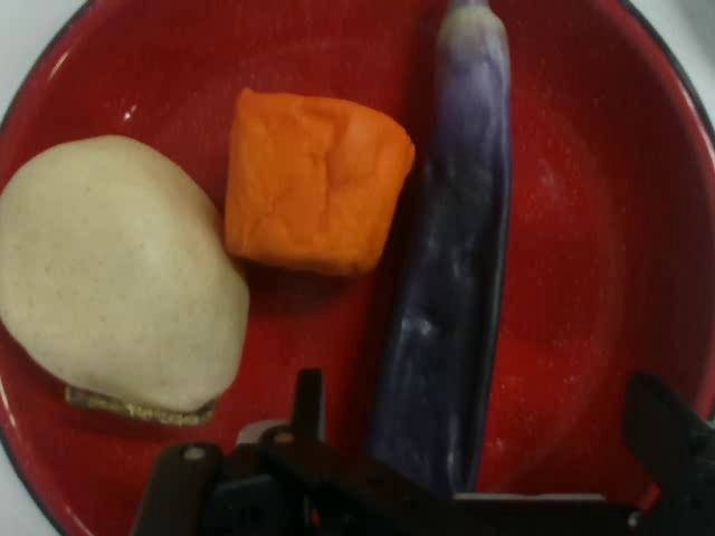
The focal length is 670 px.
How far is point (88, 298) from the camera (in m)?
0.196
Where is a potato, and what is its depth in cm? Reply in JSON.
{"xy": [113, 274], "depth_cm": 19.6}
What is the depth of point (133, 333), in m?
0.199
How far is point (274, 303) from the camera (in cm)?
24.8
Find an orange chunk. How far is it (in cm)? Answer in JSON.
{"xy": [315, 182], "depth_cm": 19.9}
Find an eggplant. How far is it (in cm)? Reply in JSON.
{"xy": [447, 336], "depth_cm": 20.8}
